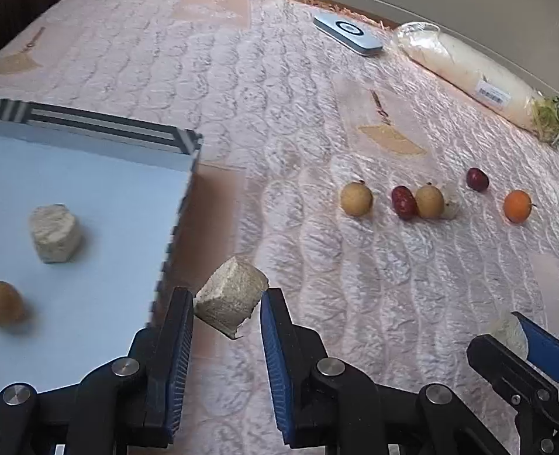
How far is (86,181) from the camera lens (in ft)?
0.686

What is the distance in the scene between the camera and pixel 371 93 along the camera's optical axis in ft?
1.234

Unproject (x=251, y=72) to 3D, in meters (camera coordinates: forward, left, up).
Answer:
(0.331, 0.025, 0.151)

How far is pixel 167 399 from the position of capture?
72 millimetres

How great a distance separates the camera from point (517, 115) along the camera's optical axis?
1.465ft

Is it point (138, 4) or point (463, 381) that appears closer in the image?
point (463, 381)

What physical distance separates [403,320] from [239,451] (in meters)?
0.129

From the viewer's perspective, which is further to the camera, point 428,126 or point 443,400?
point 428,126

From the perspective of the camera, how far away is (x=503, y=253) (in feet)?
0.951

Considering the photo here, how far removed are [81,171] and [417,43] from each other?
0.464 meters

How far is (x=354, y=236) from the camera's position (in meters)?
0.248

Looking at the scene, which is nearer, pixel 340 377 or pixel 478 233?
pixel 340 377

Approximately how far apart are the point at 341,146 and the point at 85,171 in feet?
0.675

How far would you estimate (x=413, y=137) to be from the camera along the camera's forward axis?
348 mm

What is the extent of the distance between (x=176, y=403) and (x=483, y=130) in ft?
1.599

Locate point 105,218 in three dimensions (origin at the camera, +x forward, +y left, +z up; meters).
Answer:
(0.198, 0.104, 0.005)

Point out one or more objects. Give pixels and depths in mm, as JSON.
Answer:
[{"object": "pale cut fruit chunk", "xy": [232, 297], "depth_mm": 121}, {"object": "striped tray", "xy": [111, 127], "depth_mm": 207}]

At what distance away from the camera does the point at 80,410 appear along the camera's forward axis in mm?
59
